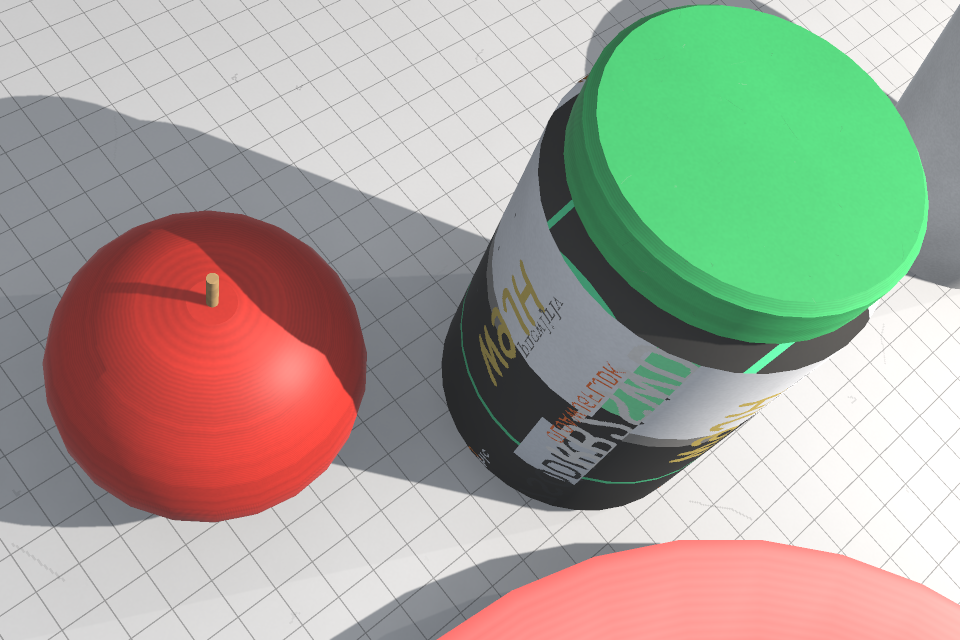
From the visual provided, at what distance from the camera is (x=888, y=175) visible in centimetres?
19.5

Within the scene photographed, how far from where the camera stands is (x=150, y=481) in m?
0.212

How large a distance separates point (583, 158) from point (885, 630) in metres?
0.162

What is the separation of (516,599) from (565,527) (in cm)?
3.7

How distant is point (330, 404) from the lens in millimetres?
222

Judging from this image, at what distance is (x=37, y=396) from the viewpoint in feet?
0.852

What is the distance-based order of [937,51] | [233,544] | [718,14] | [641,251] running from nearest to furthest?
1. [641,251]
2. [718,14]
3. [233,544]
4. [937,51]

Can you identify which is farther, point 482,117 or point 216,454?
point 482,117

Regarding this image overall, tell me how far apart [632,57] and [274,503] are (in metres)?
0.123

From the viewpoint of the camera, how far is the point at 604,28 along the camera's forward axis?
361 millimetres

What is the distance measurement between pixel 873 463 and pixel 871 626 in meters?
0.057

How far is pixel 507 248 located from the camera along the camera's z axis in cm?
22.1

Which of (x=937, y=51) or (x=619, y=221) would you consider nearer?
(x=619, y=221)

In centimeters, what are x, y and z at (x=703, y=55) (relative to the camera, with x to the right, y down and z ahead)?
(4.3, -5.0, 19.8)

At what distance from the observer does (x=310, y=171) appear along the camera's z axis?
0.307 meters

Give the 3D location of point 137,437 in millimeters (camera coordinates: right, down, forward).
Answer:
(-68, 23, 207)

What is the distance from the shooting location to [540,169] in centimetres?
20.2

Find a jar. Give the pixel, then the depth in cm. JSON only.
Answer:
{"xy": [679, 253], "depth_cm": 17.6}
